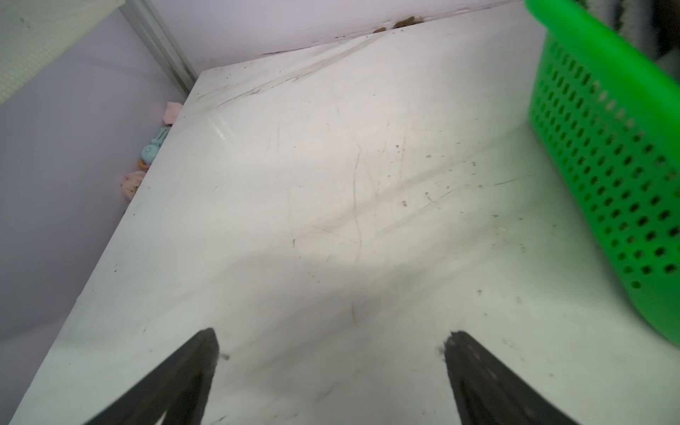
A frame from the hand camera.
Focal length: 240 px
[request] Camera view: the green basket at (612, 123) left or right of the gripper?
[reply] That's right.
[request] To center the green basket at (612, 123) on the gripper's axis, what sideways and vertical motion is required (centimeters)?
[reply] Move 14.9 centimeters to the right and 6.9 centimeters up.
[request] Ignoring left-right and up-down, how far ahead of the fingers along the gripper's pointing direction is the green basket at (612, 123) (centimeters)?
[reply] Approximately 7.1 centimeters.
